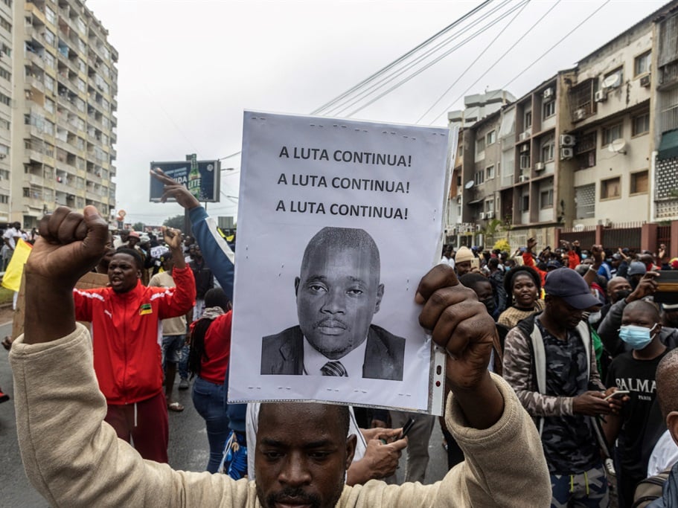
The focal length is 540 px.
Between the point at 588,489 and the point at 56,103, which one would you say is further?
the point at 56,103

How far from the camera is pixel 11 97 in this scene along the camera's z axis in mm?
50335

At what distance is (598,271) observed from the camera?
29.0 ft

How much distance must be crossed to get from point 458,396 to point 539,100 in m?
33.8

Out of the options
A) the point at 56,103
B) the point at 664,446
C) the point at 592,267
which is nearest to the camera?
the point at 664,446

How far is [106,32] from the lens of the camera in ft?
241

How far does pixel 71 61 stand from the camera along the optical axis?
62.7 meters

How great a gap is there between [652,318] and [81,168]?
2858 inches

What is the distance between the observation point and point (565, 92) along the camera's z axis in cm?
2865

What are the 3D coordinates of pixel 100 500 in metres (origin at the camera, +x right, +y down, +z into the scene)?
(-0.58, 0.60, 1.31)

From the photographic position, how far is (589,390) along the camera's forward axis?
3.14 m

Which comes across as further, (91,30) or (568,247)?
(91,30)

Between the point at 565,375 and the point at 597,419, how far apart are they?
0.30 m

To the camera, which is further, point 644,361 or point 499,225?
point 499,225

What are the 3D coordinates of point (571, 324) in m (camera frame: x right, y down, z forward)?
(1.37, 0.42, 3.14)

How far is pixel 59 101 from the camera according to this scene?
59.3 m

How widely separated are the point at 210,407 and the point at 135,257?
4.17 ft

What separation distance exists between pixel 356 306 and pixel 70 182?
70.6 m

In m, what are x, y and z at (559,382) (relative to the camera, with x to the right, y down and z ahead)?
(1.25, 0.73, 3.04)

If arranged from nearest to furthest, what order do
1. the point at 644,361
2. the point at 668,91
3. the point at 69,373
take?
the point at 69,373 → the point at 644,361 → the point at 668,91

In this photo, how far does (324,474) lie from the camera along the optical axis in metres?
1.53

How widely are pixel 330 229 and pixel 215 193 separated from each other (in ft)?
37.7

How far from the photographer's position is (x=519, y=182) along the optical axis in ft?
110
